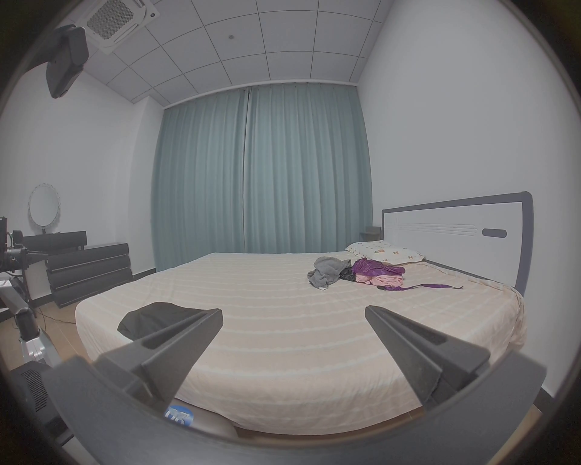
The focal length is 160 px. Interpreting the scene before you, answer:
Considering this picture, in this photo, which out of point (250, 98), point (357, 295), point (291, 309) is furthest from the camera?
point (250, 98)

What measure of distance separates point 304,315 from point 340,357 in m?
0.214

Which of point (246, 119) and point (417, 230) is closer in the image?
point (417, 230)

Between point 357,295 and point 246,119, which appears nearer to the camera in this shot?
point 357,295

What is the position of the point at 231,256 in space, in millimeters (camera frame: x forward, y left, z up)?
(1539, 597, -245)

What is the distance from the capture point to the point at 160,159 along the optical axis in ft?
6.437

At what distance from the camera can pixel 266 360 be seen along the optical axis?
0.314 metres

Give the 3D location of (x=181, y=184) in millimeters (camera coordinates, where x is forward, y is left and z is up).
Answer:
(1980, 1600, 716)

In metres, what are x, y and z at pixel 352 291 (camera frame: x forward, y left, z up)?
(0.681, -0.291, -0.275)

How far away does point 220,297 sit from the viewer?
63.8cm

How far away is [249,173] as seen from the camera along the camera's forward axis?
6.391 ft

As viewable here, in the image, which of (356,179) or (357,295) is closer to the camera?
(357,295)

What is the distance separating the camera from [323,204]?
6.416ft

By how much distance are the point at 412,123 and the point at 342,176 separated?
1.061m

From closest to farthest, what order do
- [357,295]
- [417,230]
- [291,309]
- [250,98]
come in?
[291,309] → [357,295] → [417,230] → [250,98]

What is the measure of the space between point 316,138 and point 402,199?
1.336m

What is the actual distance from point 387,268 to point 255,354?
0.732 m

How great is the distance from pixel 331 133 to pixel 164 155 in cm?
260.3

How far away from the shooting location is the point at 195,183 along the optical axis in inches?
77.60

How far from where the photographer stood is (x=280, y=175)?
194.1 centimetres

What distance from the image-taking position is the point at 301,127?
189.8 cm

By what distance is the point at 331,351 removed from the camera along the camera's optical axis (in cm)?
33.4

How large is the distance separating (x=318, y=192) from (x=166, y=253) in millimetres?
2441
